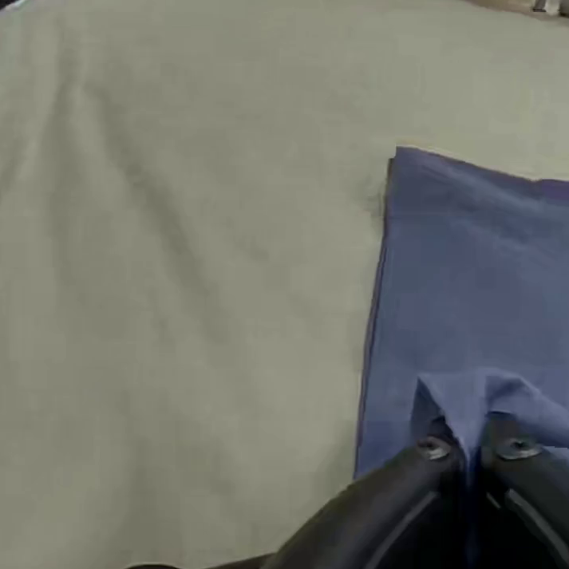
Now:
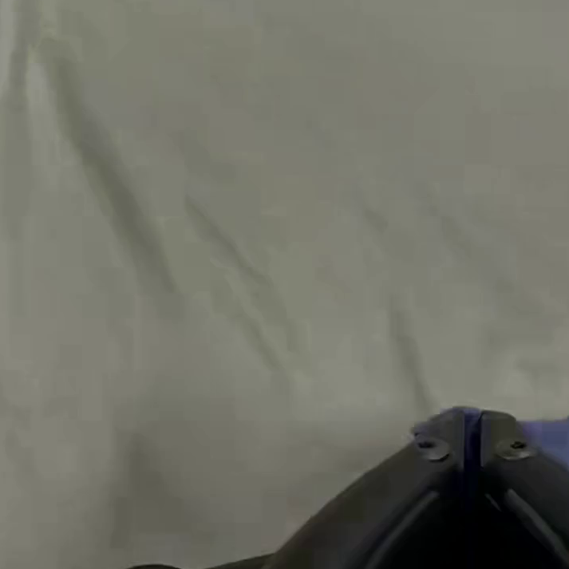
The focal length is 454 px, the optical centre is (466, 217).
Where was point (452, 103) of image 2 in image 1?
[452, 152]
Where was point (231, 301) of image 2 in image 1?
[245, 315]
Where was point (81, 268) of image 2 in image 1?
[99, 279]
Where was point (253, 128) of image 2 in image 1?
[268, 166]
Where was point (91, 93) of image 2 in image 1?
[113, 127]
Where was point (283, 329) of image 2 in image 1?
[295, 343]
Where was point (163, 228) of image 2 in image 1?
[182, 249]
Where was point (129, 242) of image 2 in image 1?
[149, 259]
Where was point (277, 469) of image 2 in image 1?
[284, 470]
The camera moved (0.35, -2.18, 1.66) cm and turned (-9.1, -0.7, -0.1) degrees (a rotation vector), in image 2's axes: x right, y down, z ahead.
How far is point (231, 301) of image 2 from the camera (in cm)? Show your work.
In image 1: (245, 315)
Lens distortion: too large to triangulate
Depth by eye ~ 17.5 cm
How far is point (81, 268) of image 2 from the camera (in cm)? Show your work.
In image 1: (99, 279)
Lens distortion: too large to triangulate
Depth by eye ~ 16.0 cm
